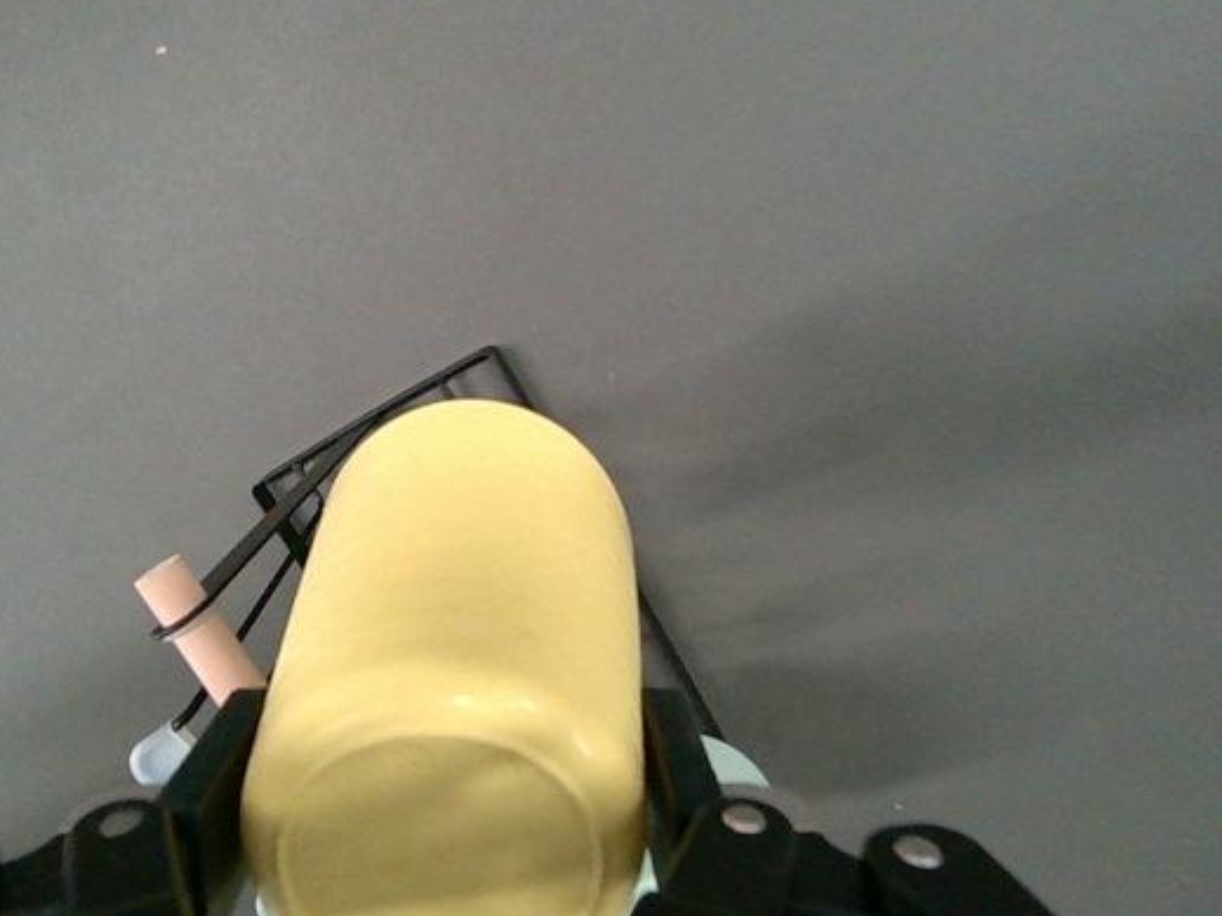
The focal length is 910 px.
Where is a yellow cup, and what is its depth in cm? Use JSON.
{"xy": [441, 797], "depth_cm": 12.3}
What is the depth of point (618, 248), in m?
0.37
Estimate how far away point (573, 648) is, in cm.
13.5
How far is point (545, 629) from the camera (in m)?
0.14
